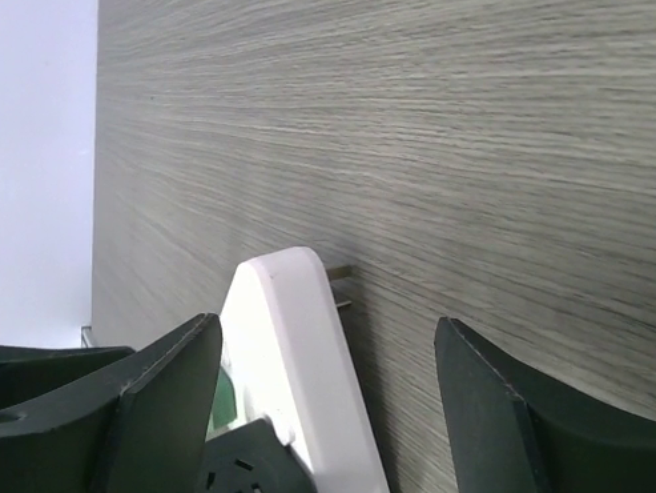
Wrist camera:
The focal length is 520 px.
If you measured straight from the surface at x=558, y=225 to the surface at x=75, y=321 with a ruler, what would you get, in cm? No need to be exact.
82 centimeters
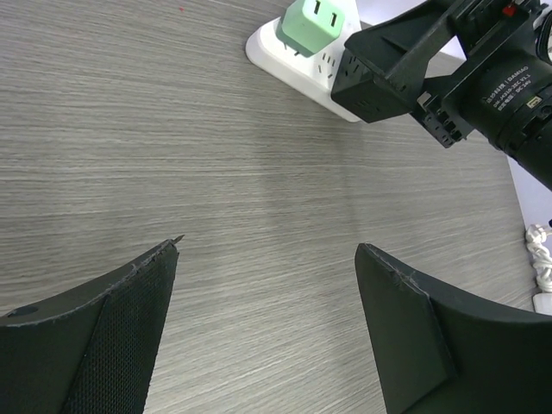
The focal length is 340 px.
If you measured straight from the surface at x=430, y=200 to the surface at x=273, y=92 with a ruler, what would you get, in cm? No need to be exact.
25 centimeters
